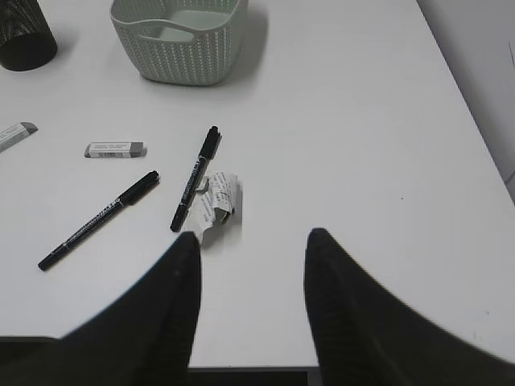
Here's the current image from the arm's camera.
How far left or right of the fingertips is the eraser near (97, 149) (centimeters)? 16.7 centimetres to the left
How far ahead, along the approach direction, is the eraser near (97, 149) from the gripper fingers (centimeters)? 31.4 centimetres
how much sideways and how much vertical for the gripper to target the basket near (179, 42)
Answer in centimeters. 7.7 centimetres to the left, 2.8 centimetres up
Straight-line distance, gripper fingertips to the black pen near (129, 197) (centimeters)? 30.5 centimetres
